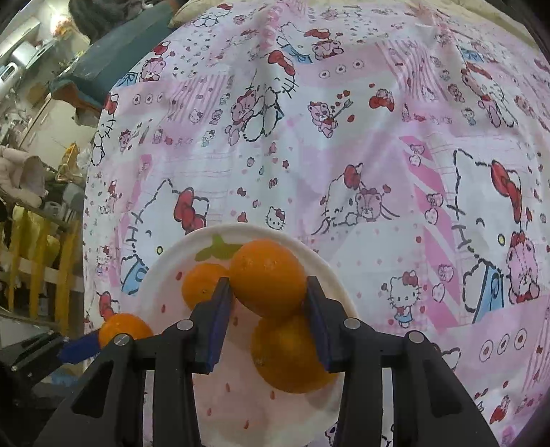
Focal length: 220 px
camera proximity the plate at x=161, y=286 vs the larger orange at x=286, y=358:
The larger orange
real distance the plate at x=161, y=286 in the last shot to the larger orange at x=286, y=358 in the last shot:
13.9cm
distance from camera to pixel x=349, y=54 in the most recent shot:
20.9cm
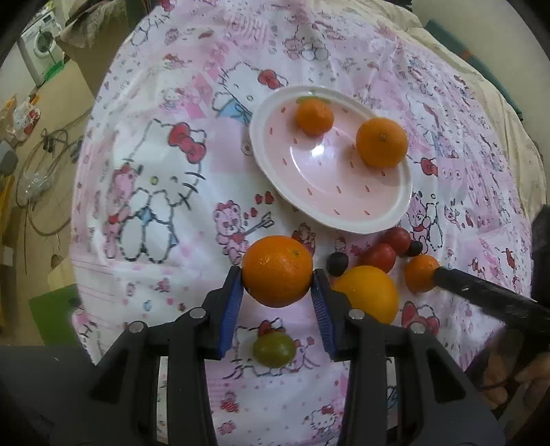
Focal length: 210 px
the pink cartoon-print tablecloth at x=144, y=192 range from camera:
15.3cm
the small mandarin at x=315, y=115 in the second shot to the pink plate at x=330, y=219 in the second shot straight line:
11.8cm
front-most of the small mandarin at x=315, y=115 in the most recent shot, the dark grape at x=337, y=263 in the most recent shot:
The dark grape
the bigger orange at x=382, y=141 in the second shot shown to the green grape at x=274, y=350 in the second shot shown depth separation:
6.7cm
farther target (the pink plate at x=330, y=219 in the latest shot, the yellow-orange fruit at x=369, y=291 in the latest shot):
The pink plate
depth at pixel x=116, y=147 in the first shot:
28.5cm
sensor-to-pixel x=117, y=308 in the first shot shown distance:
18.7cm
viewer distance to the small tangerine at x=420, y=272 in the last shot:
17.5cm
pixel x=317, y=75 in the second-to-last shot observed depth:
22.7cm
